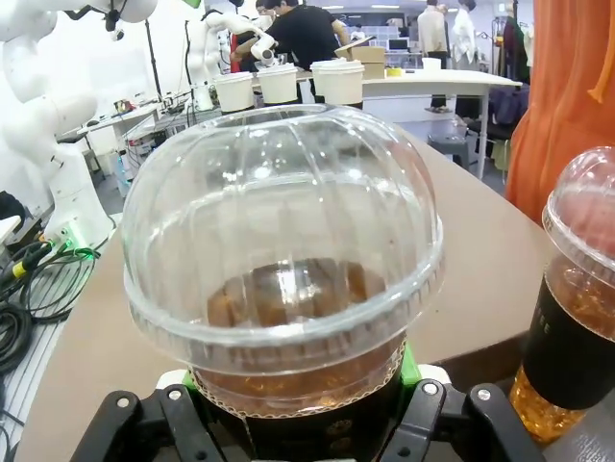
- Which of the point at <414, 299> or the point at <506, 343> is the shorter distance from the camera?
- The point at <414, 299>
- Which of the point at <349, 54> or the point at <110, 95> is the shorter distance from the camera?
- The point at <349, 54>
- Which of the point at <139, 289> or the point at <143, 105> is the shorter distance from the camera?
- The point at <139, 289>
